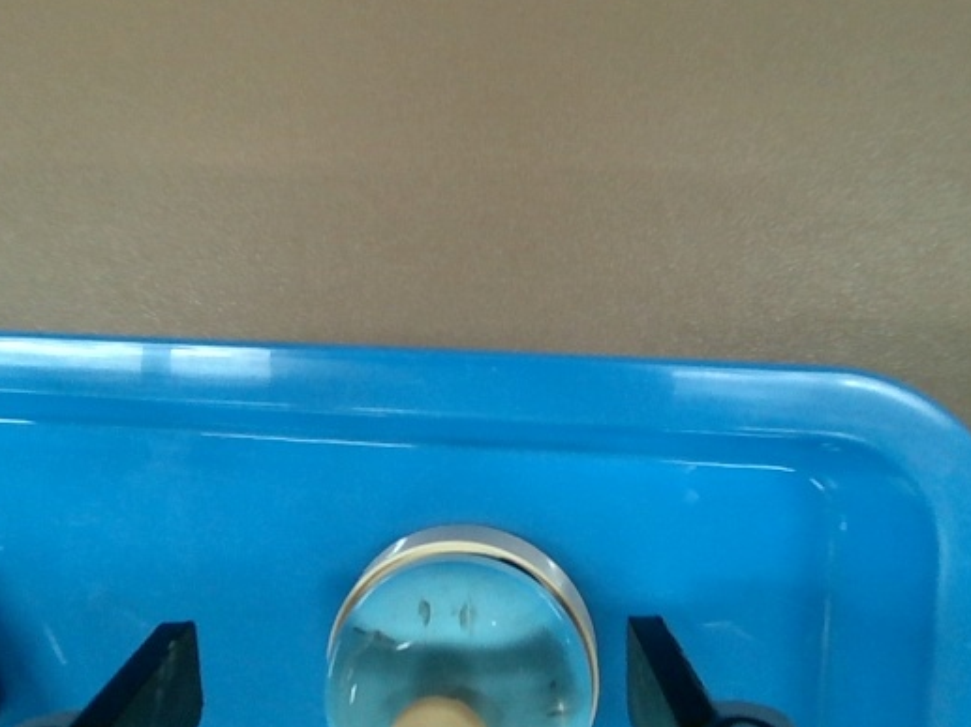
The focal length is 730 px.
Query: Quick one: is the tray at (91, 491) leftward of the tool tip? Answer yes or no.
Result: yes
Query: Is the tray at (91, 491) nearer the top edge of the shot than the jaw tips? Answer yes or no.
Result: yes
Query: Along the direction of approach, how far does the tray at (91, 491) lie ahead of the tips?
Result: 3 centimetres
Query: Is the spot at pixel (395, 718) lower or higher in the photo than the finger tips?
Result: lower
